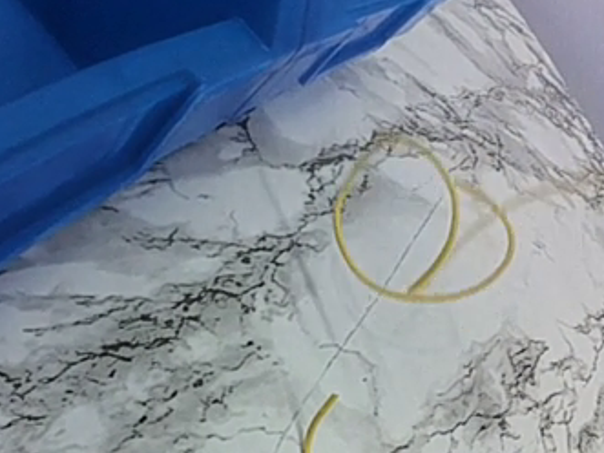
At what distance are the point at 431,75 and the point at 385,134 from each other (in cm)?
9.0

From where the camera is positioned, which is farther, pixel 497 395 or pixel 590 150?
pixel 590 150

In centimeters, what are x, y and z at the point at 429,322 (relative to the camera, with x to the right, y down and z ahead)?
(4.8, 3.5, 22.5)

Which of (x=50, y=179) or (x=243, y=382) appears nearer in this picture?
(x=50, y=179)

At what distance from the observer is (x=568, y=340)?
29.2 centimetres

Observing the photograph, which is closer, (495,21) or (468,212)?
(468,212)

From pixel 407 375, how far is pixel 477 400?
3.7 cm

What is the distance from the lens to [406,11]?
0.243m

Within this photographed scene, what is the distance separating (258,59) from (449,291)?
140mm

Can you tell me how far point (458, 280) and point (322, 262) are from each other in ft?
0.248

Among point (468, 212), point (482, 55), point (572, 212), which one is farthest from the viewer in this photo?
point (482, 55)

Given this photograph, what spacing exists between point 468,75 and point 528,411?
225mm

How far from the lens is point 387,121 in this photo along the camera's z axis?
0.281m

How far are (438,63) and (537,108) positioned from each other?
127 millimetres

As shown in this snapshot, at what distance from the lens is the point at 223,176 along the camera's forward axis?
198 millimetres

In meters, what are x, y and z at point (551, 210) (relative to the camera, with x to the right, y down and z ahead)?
(0.153, -0.012, 0.357)

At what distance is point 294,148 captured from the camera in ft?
0.745

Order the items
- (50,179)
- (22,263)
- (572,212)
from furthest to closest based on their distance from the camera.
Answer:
1. (572,212)
2. (22,263)
3. (50,179)

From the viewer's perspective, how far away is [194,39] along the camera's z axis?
0.131m

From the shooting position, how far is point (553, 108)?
47.0 centimetres

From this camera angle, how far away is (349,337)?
195mm

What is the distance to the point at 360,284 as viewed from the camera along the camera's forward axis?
212mm

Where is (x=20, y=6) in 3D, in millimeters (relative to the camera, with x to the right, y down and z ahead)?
(-88, -72, 175)
